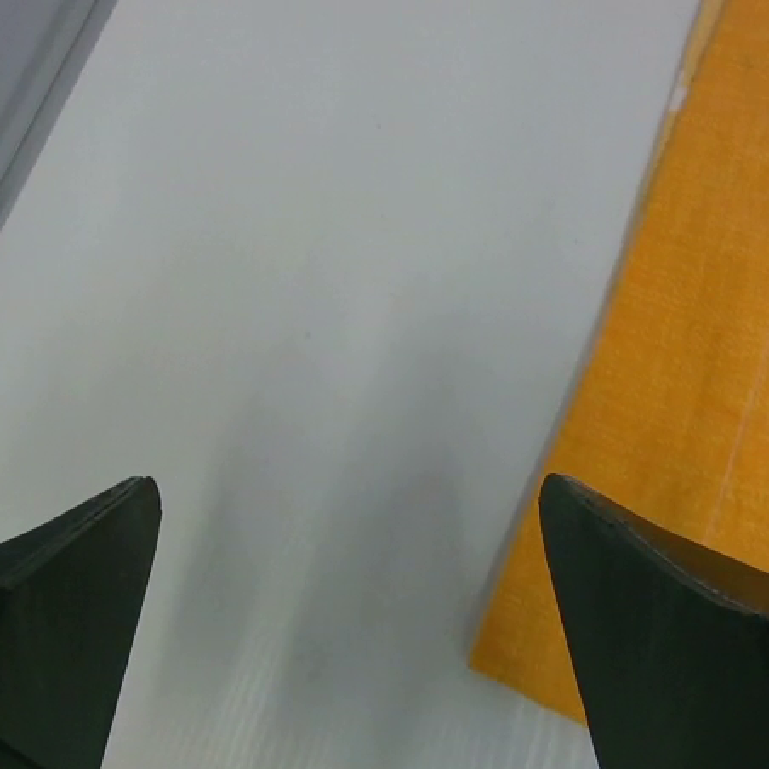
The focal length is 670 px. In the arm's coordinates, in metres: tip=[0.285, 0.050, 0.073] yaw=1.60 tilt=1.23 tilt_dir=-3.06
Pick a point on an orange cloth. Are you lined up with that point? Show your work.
Orange cloth: at (698, 407)
Spot straight below the gripper: (374, 537)
Gap right in the picture ≈ 0.099 m
Gap up in the picture ≈ 0.036 m
Picture right, in the arm's axes = (cos(yaw), sin(yaw)) = (cos(1.60), sin(1.60)) = (-0.029, 1.000)
Picture up, in the arm's axes = (-sin(yaw), cos(yaw)) = (-1.000, -0.029)
Move = gap right * picture right + gap up * picture up = 0.099 * (-0.029, 1.000) + 0.036 * (-1.000, -0.029) = (-0.039, 0.098) m
New position = tip + move = (0.285, 0.050) + (-0.039, 0.098) = (0.246, 0.148) m
Length of the move = sqrt((-0.039)^2 + 0.098^2) = 0.105 m
Lined up (within 0.02 m)? 0.105 >= 0.02, so no
